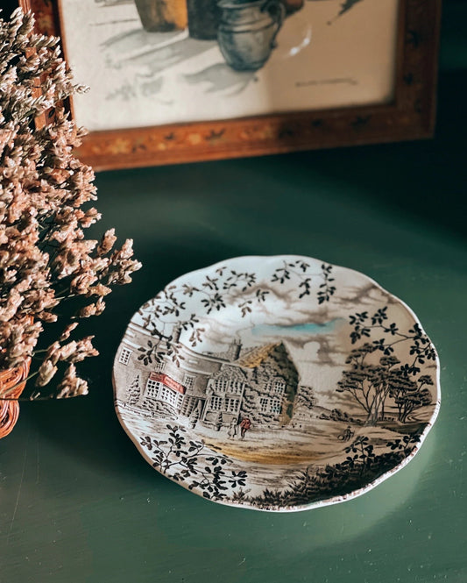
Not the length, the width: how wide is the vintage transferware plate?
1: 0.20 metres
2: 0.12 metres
1

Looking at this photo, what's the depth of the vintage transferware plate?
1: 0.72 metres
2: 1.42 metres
1

